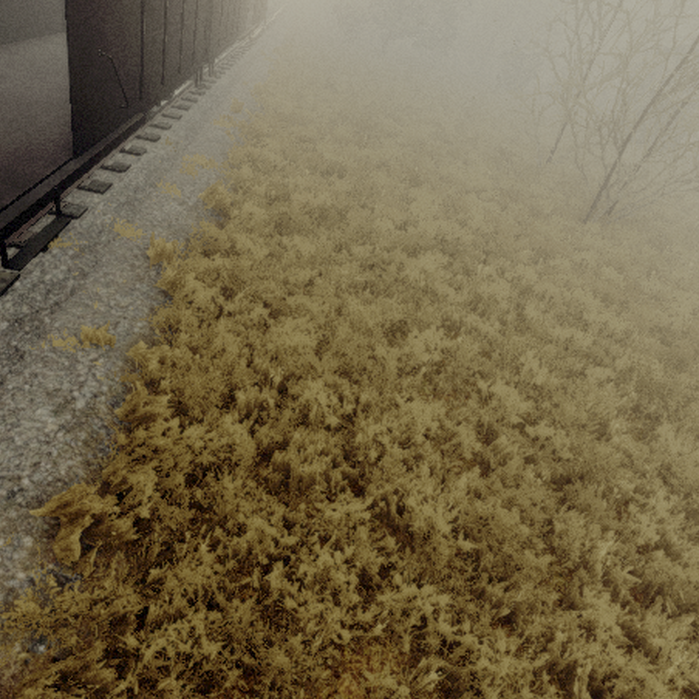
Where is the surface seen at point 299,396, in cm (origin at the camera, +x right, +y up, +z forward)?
(-60, -51, 563)

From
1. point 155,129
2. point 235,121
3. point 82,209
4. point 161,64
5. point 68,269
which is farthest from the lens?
point 235,121

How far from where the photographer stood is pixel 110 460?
4.21 meters

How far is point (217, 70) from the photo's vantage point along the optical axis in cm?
1719

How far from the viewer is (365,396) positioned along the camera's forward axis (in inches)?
229

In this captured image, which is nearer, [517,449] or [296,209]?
[517,449]

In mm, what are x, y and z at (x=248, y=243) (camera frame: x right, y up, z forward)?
(-1594, 1661, 7445)

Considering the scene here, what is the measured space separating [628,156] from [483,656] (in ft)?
82.3

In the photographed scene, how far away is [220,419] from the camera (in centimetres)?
491

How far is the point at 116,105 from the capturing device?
6.18 m

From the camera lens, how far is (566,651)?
14.2ft

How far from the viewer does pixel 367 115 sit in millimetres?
17440

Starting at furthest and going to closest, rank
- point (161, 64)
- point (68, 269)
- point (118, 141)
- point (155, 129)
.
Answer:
point (155, 129), point (161, 64), point (118, 141), point (68, 269)

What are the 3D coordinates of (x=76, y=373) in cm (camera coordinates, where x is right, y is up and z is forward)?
(-271, -23, 468)

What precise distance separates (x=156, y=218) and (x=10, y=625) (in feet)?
19.7

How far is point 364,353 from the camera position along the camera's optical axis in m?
5.99

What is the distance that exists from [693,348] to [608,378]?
1674 millimetres

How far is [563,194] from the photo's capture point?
51.9 ft

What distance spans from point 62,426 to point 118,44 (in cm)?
487

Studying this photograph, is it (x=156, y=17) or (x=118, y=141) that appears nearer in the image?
(x=118, y=141)

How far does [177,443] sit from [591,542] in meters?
4.02

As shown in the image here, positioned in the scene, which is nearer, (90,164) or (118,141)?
(90,164)

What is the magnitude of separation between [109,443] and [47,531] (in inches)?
37.6
